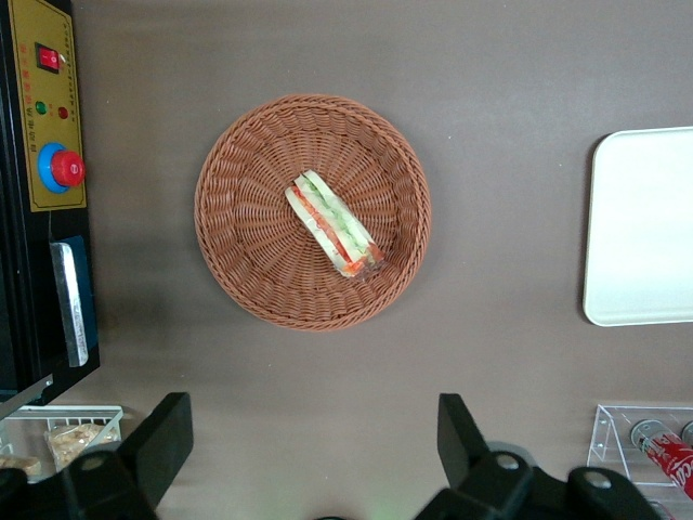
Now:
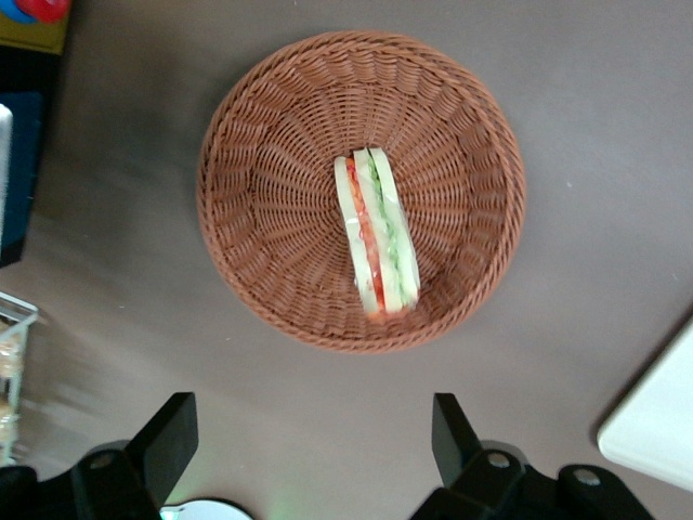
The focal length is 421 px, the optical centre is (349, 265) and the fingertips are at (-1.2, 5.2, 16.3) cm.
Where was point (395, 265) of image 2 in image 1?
[346, 231]
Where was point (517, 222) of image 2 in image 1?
[420, 174]
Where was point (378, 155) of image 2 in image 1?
[310, 174]
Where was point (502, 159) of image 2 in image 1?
[387, 138]
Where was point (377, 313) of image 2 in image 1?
[348, 267]
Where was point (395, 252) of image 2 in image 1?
[344, 225]
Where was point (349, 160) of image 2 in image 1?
[293, 187]
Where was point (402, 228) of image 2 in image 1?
[343, 209]
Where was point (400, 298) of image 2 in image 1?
[358, 250]
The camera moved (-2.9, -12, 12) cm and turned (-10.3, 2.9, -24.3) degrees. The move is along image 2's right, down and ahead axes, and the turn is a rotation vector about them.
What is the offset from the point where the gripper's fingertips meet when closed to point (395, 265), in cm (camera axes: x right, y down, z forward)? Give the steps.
Match in image 1: (346, 231)
Lens distortion: small
Without the rotation = (346, 231) rotated by (10.3, -2.9, 24.3) degrees = (356, 152)
Shift in y = 152 - 265 = -113 px
Pixels from centre = 152 - 265 = -113 px
Depth = (focal length * move down - pixels from centre * move ahead) / shift = (421 * (-12) - (-113) * 12) / (-113) = (-5052 - (-1356)) / (-113) = -3696 / (-113) = 32.7 cm
Right of the camera = (x - centre x) * depth / focal length = (395 - 349) * 32.7 / 421 = 3.6 cm
Down from the camera = (y - centre y) * depth / focal length = (265 - 265) * 32.7 / 421 = 0.0 cm
Offset = (right, down, depth) - fingertips = (3.6, 0.0, 32.7) - (-1.2, 5.2, 16.3) = (4.8, -5.2, 16.4) cm
Would the fingertips close on that exact spot? no
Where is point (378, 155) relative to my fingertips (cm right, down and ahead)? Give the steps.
Match in image 1: (310, 174)
Lens distortion: small
Without the rotation = (310, 174) rotated by (10.3, -2.9, 24.3) degrees = (346, 79)
Shift in y = 79 - 155 = -76 px
Pixels from centre = 79 - 265 = -186 px
Depth = (focal length * move down - pixels from centre * move ahead) / shift = (421 * (-12) - (-186) * 12) / (-76) = (-5052 - (-2232)) / (-76) = -2820 / (-76) = 37.1 cm
Right of the camera = (x - centre x) * depth / focal length = (378 - 349) * 37.1 / 421 = 2.6 cm
Down from the camera = (y - centre y) * depth / focal length = (155 - 265) * 37.1 / 421 = -9.7 cm
Offset = (right, down, depth) - fingertips = (2.6, -9.7, 37.1) - (-1.2, 5.2, 16.3) = (3.8, -14.9, 20.8) cm
Would the fingertips close on that exact spot? no
